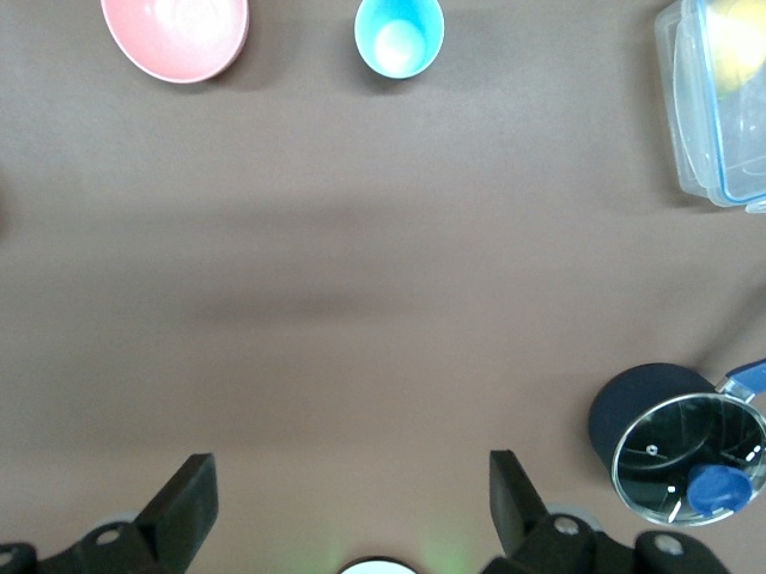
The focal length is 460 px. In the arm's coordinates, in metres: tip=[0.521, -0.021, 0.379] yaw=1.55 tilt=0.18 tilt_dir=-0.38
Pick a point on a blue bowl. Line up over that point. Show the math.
Blue bowl: pixel (397, 32)
Spot straight below the gripper: (394, 246)
Gap right in the picture ~ 0.004 m
Gap up in the picture ~ 0.219 m
Picture right, in the arm's axes = (cos(yaw), sin(yaw)) = (cos(1.55), sin(1.55)) = (0.021, 1.000)
Picture up, in the arm's axes = (-sin(yaw), cos(yaw)) = (-1.000, 0.021)
Move = gap right * picture right + gap up * picture up = 0.004 * (0.021, 1.000) + 0.219 * (-1.000, 0.021) = (-0.219, 0.009) m
Goal = tip + move = (0.521, -0.021) + (-0.219, 0.009) = (0.302, -0.012) m
Length of the move = sqrt((-0.219)**2 + 0.009**2) = 0.219 m
Lined up before the move (within 0.02 m)? 0.219 >= 0.02, so no
